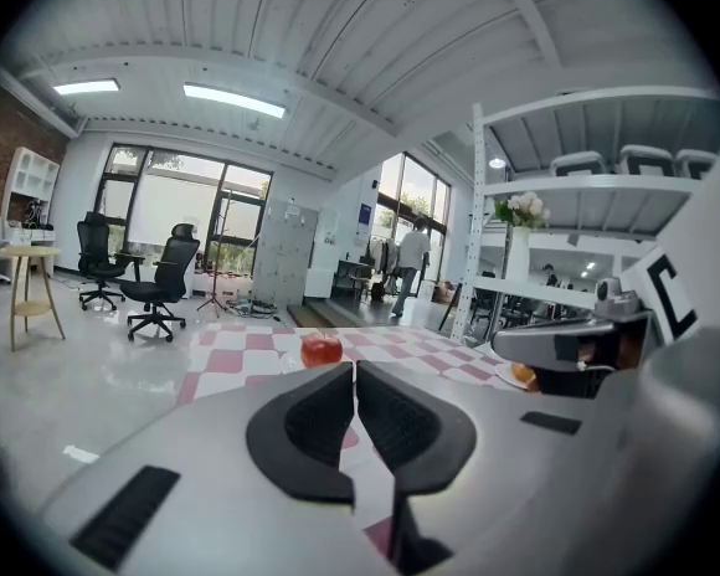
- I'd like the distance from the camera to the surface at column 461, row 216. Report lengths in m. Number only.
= 5.87
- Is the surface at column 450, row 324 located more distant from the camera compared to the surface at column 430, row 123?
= Yes.
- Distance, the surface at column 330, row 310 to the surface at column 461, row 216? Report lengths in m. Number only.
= 5.73
